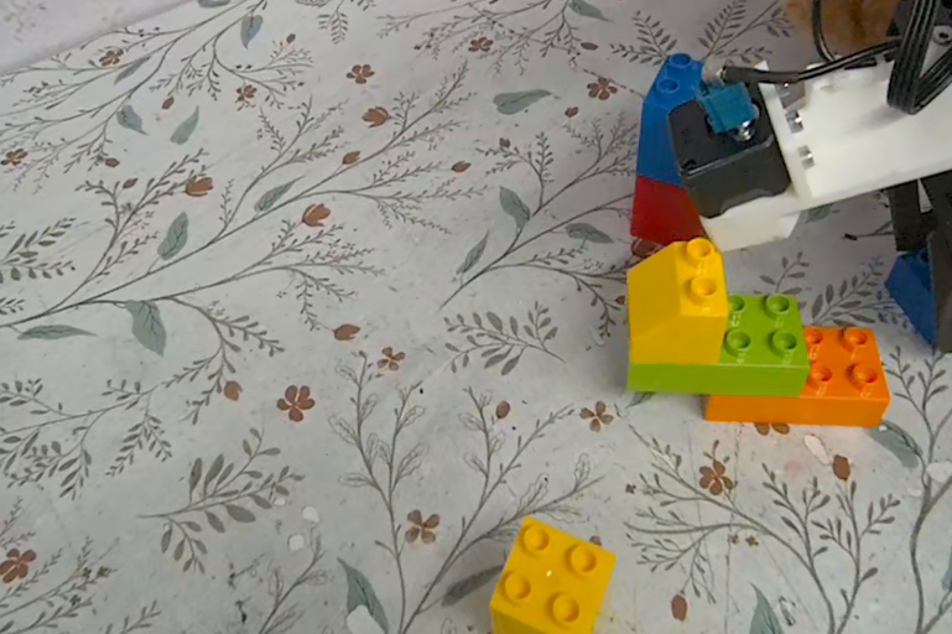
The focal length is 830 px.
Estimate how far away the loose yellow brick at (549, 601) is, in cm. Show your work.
Physical size ≈ 3.2 cm
Edge pixels: (497, 581), (598, 620)
Size in the image = √((598 - 497)² + (620 - 581)²) = 108 px
Depth = focal length · physical size / size in the image = 830 · 3.2 / 108 = 24.6 cm
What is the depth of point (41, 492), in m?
0.352
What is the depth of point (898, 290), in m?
0.338
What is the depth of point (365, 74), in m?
0.490
